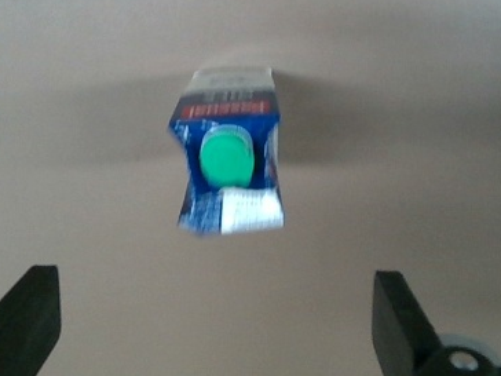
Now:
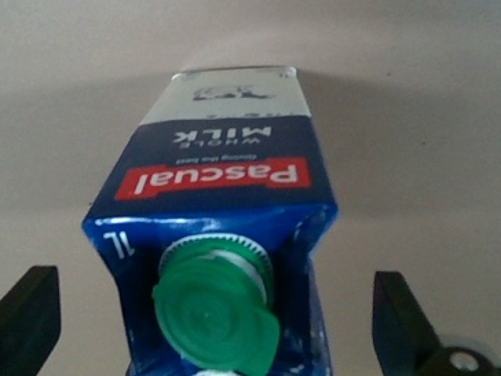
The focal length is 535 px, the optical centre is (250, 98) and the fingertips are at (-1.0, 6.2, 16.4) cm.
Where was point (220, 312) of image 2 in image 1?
[230, 157]
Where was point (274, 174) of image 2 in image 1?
[253, 106]
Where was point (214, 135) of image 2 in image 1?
[224, 95]
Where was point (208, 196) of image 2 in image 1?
[223, 115]
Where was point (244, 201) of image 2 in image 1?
[239, 116]
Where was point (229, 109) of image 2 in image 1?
[231, 85]
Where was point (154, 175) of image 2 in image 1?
[198, 107]
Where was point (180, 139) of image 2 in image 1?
[207, 98]
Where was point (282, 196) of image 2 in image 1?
[257, 114]
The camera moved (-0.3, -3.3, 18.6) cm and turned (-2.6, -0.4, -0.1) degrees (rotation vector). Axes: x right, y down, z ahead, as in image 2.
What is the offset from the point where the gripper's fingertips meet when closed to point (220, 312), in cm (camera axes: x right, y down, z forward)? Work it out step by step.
Match in image 1: (230, 157)
Lens distortion: small
Corrected for the turn = (230, 157) rotated by (2.6, 0.4, 0.1) degrees = (234, 132)
Shift in y = 132 − 312 = -180 px
Pixels from centre = 132 − 98 = 34 px
Depth = (focal length × move down − pixels from centre × move ahead) / shift = (535 × (-3.3) − 34 × 18.6) / (-180) = (-1765.5 − 632.4) / (-180) = -2397.9 / (-180) = 13.3 cm
Right of the camera = (x − centre x) × depth / focal length = (220 − 250) × 13.3 / 535 = -0.7 cm
Down from the camera = (y − centre y) × depth / focal length = (312 − 98) × 13.3 / 535 = 5.3 cm
From the fingertips = (right, down, depth) − fingertips = (-0.7, 5.3, 13.3) − (-1.0, 6.2, 16.4) = (0.3, -0.9, -3.1) cm
Would the fingertips close on that exact spot? maybe
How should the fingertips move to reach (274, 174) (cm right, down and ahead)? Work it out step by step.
Match in image 1: (253, 106)
Lens distortion: small
Corrected for the turn = (253, 106) rotated by (2.6, 0.4, 0.1) degrees = (257, 82)
Shift in y = 82 − 174 = -92 px
Pixels from centre = 82 − 98 = -16 px
Depth = (focal length × move down − pixels from centre × move ahead) / shift = (535 × (-3.3) − (-16) × 18.6) / (-92) = (-1765.5 − (-297.6)) / (-92) = -1467.9 / (-92) = 16.0 cm
Right of the camera = (x − centre x) × depth / focal length = (274 − 250) × 16.0 / 535 = 0.7 cm
Down from the camera = (y − centre y) × depth / focal length = (174 − 98) × 16.0 / 535 = 2.3 cm
From the fingertips = (right, down, depth) − fingertips = (0.7, 2.3, 16.0) − (-1.0, 6.2, 16.4) = (1.7, -3.9, -0.4) cm
Would the fingertips close on that exact spot? no
